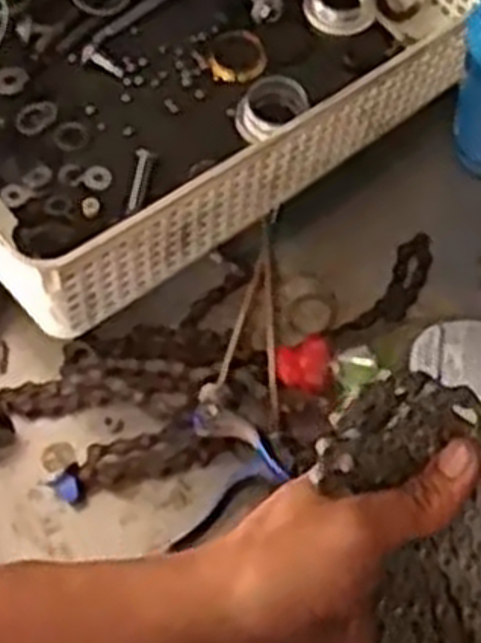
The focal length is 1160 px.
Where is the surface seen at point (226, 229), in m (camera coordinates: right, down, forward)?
(-0.008, -0.050, 0.616)

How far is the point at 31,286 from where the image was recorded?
0.536m

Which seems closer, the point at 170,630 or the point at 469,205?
the point at 170,630

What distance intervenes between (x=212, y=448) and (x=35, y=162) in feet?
0.609

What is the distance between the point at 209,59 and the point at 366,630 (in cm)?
34.8

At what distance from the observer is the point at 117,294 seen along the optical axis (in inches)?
23.17

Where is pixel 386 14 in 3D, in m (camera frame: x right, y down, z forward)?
(0.092, -0.193, 0.718)

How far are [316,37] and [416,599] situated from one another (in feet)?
1.160

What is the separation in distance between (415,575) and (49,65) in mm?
367

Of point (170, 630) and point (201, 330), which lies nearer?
point (170, 630)

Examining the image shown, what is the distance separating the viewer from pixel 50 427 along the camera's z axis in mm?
647

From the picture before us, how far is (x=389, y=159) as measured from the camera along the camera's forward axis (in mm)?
690

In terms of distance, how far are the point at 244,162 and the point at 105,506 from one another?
0.200 metres

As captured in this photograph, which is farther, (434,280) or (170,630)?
(434,280)

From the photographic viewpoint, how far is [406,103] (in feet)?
2.097

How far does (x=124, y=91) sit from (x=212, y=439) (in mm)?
206

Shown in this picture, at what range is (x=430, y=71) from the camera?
24.84 inches

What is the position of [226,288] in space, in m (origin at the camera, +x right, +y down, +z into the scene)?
(-0.008, -0.020, 0.679)

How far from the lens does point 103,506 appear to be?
62.6 centimetres

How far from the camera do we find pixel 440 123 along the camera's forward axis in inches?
27.20

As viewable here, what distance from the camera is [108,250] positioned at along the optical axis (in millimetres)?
547
